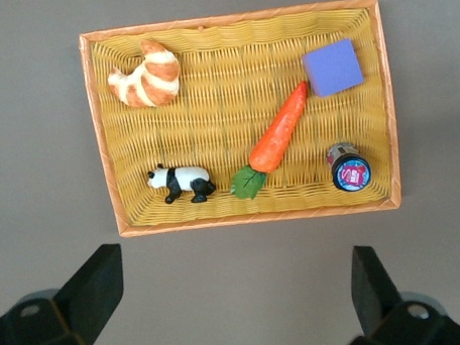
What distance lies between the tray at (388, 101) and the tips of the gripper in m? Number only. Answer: 0.398
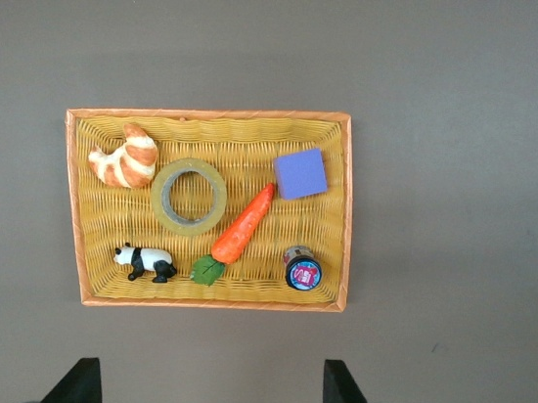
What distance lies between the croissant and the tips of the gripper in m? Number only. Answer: 0.448
